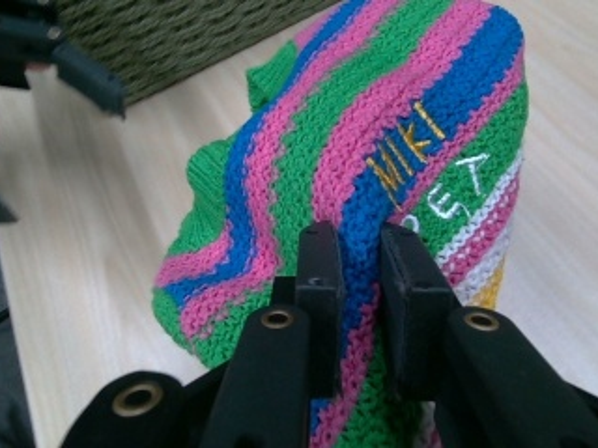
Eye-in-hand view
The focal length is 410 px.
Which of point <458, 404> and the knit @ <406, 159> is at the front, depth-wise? Point <458, 404>
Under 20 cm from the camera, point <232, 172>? Yep
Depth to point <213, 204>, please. 13.8 cm
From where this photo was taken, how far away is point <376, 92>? 10.6 cm
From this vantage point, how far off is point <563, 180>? 23.8 cm
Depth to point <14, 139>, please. 34.2 cm
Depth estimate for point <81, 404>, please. 23.5 cm
